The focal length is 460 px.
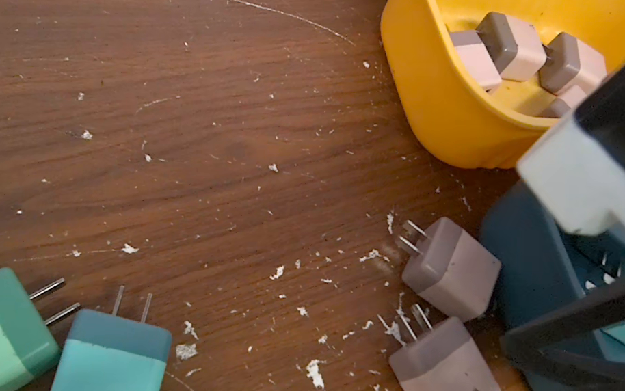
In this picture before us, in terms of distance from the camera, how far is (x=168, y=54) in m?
0.293

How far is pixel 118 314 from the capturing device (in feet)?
0.695

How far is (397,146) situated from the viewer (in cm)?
33.1

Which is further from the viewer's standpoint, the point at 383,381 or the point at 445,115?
the point at 445,115

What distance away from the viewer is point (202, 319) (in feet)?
0.741

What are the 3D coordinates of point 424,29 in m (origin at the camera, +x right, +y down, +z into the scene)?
(0.068, -0.094, 0.308)

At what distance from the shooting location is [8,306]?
0.568 ft

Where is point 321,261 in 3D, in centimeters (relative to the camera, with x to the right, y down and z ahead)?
(0.4, 3.7, 26.7)

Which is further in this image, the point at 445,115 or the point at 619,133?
the point at 445,115

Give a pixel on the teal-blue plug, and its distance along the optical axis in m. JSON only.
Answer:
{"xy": [108, 375], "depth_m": 0.176}

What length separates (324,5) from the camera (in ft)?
1.207

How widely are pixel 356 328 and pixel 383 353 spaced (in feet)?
0.066

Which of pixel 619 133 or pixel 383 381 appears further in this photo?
pixel 383 381

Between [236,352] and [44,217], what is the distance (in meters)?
0.115

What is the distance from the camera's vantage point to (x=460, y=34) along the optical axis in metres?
0.361

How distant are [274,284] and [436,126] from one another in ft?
0.482

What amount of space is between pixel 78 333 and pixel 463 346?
189mm

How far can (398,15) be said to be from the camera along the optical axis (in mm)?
338
